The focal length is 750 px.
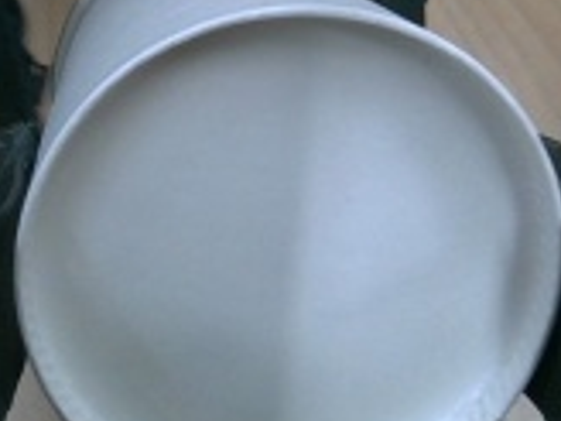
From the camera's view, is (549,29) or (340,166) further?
(549,29)

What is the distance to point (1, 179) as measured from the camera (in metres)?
0.079

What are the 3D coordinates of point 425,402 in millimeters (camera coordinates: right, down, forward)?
(15, 20, 85)

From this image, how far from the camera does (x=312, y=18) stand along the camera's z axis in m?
0.069

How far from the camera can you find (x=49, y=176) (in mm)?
71

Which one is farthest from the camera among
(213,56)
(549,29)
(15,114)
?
(549,29)

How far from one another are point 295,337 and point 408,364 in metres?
0.013

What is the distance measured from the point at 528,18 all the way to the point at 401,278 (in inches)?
7.24

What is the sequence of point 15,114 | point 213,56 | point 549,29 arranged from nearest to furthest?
point 213,56
point 15,114
point 549,29

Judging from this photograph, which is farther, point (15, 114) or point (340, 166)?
point (15, 114)

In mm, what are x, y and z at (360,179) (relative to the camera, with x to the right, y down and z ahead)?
(8, -3, 77)

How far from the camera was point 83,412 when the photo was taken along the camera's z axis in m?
0.077

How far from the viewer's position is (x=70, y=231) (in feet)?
0.241

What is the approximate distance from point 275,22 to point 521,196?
3.1 centimetres

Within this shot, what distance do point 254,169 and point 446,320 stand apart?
0.027 meters

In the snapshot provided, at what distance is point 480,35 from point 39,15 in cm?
14.6

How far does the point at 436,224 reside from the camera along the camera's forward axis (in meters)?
0.079

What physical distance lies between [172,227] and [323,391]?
0.024 meters

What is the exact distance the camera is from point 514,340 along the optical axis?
84mm

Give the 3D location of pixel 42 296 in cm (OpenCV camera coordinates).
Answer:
(-2.4, 0.9, 7.4)

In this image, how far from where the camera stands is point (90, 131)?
71 millimetres

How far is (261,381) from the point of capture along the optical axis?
82 mm
